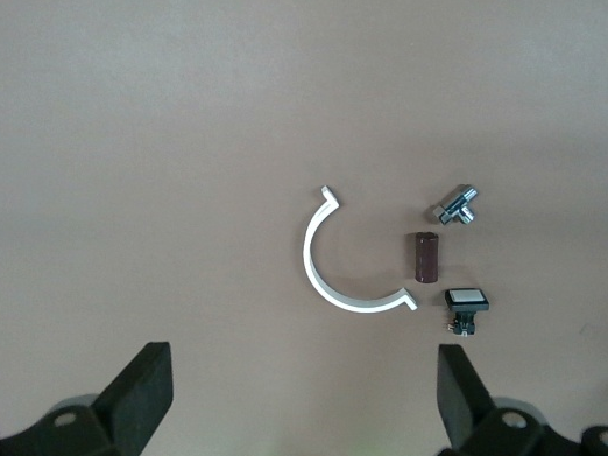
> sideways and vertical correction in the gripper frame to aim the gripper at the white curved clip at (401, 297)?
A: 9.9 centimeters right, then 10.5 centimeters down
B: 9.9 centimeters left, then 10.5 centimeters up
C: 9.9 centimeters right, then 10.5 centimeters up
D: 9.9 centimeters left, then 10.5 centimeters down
A
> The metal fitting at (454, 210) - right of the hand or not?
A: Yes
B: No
A
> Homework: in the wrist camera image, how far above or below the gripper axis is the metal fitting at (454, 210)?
1.2 centimeters up
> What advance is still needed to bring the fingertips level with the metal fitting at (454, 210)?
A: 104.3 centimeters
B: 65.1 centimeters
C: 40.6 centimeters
C
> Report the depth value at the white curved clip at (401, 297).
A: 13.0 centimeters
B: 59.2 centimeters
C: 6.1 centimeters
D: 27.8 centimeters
B
